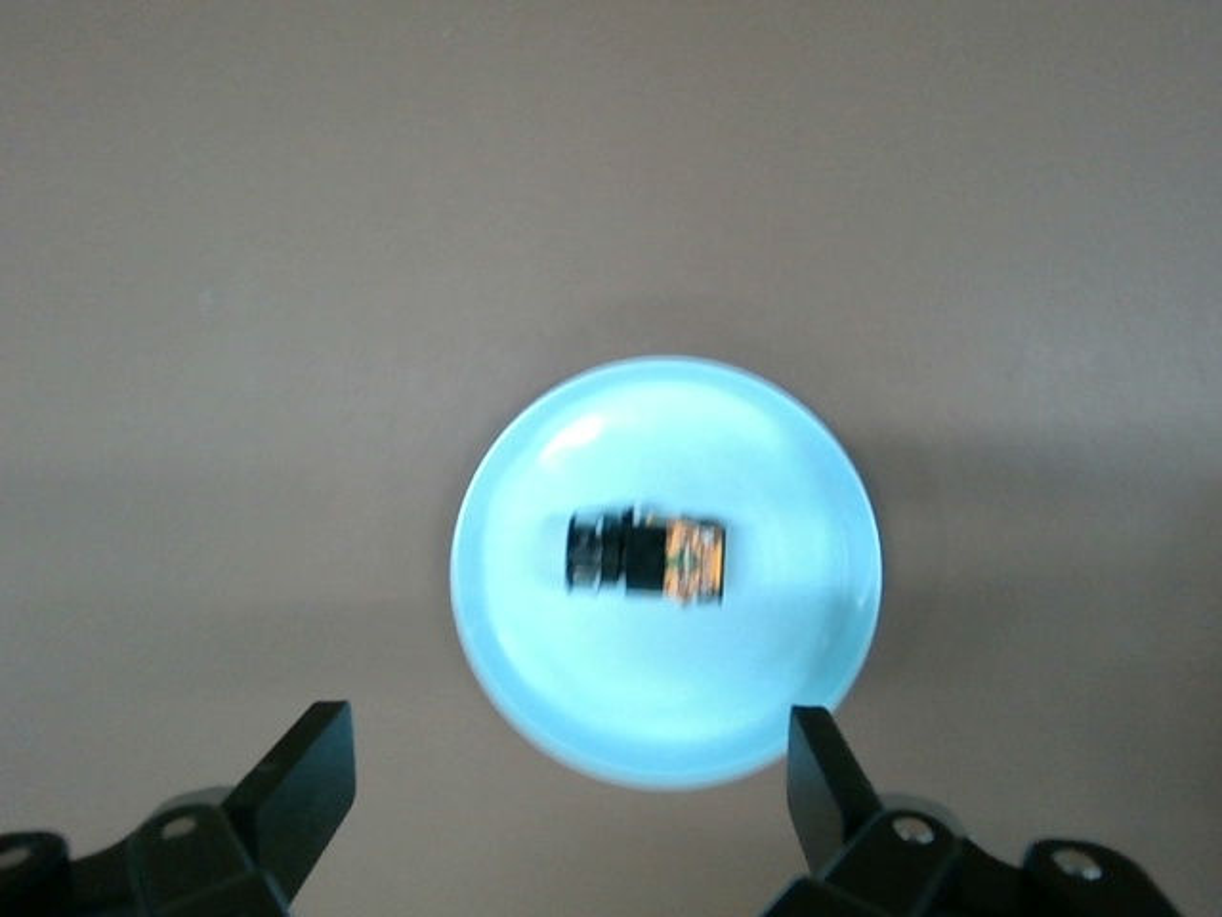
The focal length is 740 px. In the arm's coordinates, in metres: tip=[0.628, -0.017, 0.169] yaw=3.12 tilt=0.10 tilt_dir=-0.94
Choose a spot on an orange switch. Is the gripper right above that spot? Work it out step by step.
Orange switch: pixel (650, 556)
Going straight down, the gripper lands at: (617, 599)
Offset right in the image ≈ 0.016 m
Offset up in the image ≈ 0.022 m
Image right, in the arm's axes = (cos(yaw), sin(yaw)) = (cos(3.12), sin(3.12)) = (-1.000, 0.022)
Image up, in the arm's axes = (-sin(yaw), cos(yaw)) = (-0.022, -1.000)
Move = offset right × image right + offset up × image up = 0.016 × (-1.000, 0.022) + 0.022 × (-0.022, -1.000) = (-0.016, -0.022) m
New position = tip + move = (0.628, -0.017) + (-0.016, -0.022) = (0.612, -0.039) m
Length of the move = √((-0.016)² + (-0.022)²) = 0.027 m
Lined up (within 0.02 m)? 0.027 ≥ 0.02, so no
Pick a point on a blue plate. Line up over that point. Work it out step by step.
Blue plate: pixel (573, 690)
Going straight down, the gripper lands at: (617, 599)
Offset right in the image ≈ -0.020 m
Offset up in the image ≈ -0.041 m
Image right, in the arm's axes = (cos(yaw), sin(yaw)) = (cos(3.12), sin(3.12)) = (-1.000, 0.022)
Image up, in the arm's axes = (-sin(yaw), cos(yaw)) = (-0.022, -1.000)
Move = offset right × image right + offset up × image up = -0.020 × (-1.000, 0.022) + (-0.041) × (-0.022, -1.000) = (0.021, 0.041) m
New position = tip + move = (0.628, -0.017) + (0.021, 0.041) = (0.649, 0.024) m
Length of the move = √(0.021² + 0.041²) = 0.046 m
Lined up before moving (within 0.02 m)? 0.046 ≥ 0.02, so no
